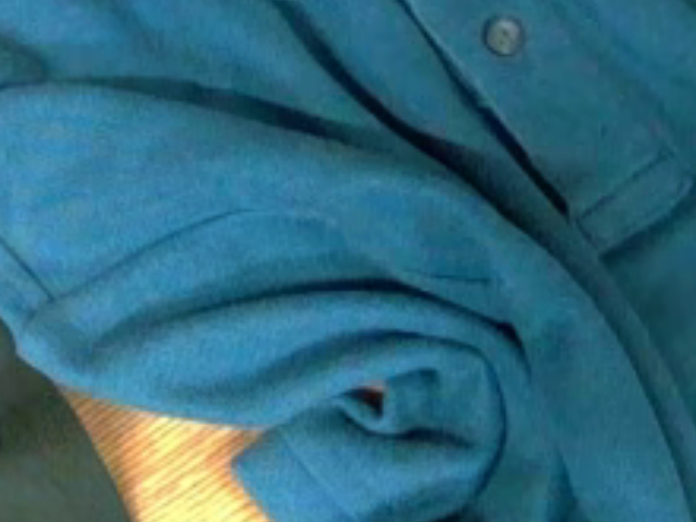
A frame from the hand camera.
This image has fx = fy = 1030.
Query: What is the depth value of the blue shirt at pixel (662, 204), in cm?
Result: 32.7
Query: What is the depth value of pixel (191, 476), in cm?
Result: 29.3
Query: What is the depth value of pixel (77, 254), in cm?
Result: 29.0
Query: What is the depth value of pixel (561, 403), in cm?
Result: 27.4
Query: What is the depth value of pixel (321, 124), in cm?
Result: 30.9
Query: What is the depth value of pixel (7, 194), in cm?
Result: 28.6
